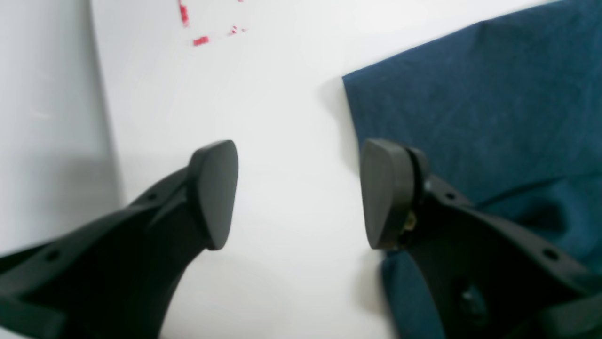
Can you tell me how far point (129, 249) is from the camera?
0.063 metres

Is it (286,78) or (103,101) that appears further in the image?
(103,101)

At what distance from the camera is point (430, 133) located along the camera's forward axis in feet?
0.697

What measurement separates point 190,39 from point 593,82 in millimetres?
368

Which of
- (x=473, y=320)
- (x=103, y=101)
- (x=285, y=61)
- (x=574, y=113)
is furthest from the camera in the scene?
(x=103, y=101)

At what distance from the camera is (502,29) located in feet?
0.618

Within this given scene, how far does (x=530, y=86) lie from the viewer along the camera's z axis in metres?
0.187

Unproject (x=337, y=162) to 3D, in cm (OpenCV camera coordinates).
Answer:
(3.1, -1.0, 24.6)

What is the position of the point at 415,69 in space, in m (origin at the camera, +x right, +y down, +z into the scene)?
(0.091, -0.085, 0.212)

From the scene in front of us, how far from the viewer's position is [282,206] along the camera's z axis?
0.895ft

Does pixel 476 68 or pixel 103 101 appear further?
pixel 103 101

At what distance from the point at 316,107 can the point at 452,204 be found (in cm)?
19.3

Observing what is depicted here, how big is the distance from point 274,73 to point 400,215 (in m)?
0.222

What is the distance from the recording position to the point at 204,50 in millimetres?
289

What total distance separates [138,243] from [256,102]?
227mm

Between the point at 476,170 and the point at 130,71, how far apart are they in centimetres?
41.2

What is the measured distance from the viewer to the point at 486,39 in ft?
0.633

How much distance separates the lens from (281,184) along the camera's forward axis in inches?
10.65

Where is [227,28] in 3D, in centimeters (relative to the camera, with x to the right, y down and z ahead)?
(-8.5, -15.6, 27.5)

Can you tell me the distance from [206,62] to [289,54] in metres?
0.104

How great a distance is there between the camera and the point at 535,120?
188 millimetres

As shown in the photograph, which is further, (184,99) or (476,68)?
(184,99)

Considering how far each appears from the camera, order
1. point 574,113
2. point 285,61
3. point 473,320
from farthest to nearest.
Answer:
point 285,61 → point 574,113 → point 473,320
